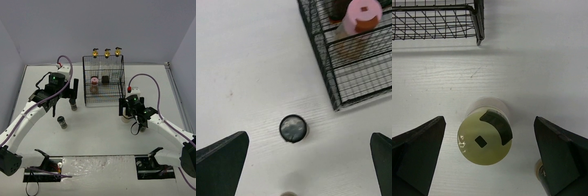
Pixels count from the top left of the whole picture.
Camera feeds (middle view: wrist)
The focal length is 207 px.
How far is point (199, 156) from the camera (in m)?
0.096
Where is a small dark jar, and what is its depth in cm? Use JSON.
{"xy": [293, 128], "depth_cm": 29.7}
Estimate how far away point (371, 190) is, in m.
0.387
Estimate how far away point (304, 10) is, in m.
0.393
